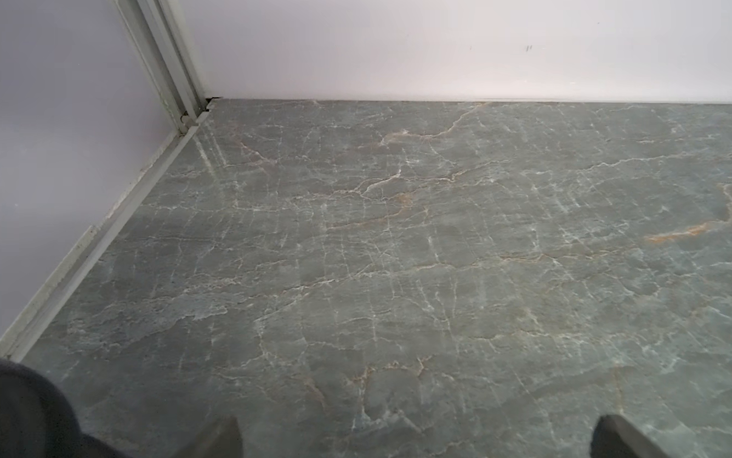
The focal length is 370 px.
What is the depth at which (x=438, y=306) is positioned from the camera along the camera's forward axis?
0.23m

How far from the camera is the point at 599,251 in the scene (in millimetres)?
247

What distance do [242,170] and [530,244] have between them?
0.26 m

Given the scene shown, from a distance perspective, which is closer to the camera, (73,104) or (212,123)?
(73,104)

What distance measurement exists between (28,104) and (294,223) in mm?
214

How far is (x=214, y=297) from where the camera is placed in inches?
10.18

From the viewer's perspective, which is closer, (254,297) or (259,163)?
(254,297)

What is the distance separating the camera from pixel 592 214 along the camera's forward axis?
0.27 meters

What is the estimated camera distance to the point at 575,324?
21.4 cm

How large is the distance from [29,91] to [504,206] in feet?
1.23

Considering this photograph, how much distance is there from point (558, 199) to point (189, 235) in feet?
0.96

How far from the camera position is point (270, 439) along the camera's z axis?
194mm

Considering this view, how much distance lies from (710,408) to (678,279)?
0.267ft

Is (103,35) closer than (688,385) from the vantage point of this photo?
No

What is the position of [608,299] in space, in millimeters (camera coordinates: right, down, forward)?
(157, 42, 222)

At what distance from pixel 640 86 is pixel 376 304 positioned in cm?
39.5

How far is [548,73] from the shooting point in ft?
1.32

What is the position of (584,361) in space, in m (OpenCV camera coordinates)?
(0.126, 0.071, 0.198)

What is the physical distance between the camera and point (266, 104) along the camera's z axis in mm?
432

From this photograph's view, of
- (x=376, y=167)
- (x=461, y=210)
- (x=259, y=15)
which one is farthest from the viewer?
(x=259, y=15)

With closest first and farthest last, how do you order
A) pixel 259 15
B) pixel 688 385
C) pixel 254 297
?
pixel 688 385, pixel 254 297, pixel 259 15

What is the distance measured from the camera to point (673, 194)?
276mm

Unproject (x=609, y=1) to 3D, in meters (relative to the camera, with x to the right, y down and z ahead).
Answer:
(0.250, -0.218, 0.351)
